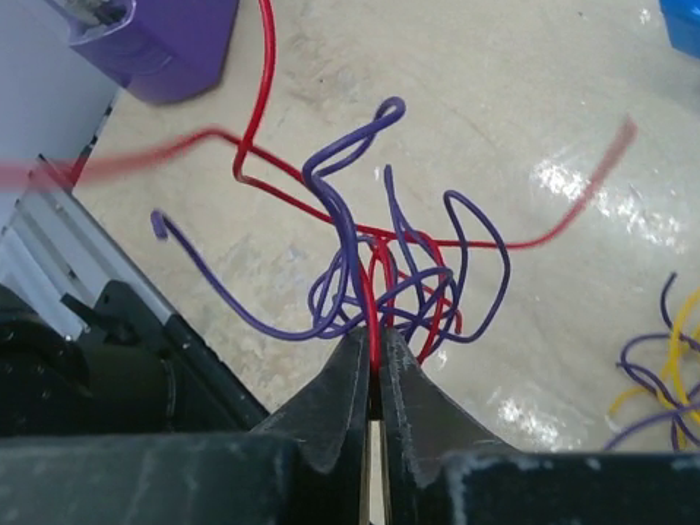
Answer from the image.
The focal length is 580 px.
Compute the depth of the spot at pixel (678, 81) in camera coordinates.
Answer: around 22.7cm
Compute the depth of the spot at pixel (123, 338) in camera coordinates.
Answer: around 39.1cm
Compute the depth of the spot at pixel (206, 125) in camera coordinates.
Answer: around 40.9cm
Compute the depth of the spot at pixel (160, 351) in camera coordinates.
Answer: around 36.5cm
